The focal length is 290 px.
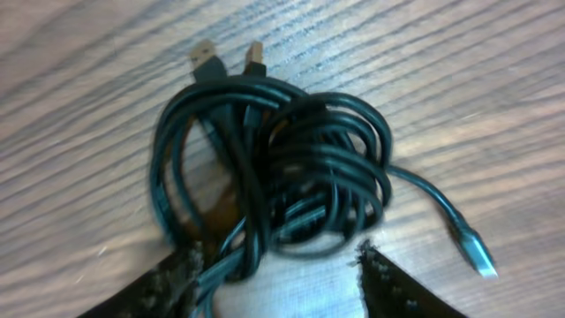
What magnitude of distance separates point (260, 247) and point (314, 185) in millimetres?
39

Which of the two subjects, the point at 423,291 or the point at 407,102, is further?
the point at 407,102

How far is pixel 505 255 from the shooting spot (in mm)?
156

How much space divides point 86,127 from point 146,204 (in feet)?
0.155

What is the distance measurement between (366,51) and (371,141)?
0.046m

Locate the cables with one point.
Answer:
(274,168)

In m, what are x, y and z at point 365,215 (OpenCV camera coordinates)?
(0.041, 0.027, 0.141)

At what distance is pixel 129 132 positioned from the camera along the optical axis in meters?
0.140

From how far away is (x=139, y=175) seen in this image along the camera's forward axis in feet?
0.467

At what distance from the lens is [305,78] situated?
0.460 feet

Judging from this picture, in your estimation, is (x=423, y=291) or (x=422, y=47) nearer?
(x=423, y=291)

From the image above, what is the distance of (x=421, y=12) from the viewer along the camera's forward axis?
139 millimetres

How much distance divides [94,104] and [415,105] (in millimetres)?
158

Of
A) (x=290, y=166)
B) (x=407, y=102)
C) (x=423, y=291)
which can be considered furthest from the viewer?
(x=407, y=102)

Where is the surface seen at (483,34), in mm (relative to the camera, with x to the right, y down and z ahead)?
(100, -63, 141)

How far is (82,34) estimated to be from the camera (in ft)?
0.439

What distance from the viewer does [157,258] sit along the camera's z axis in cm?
14.8

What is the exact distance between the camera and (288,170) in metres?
0.125
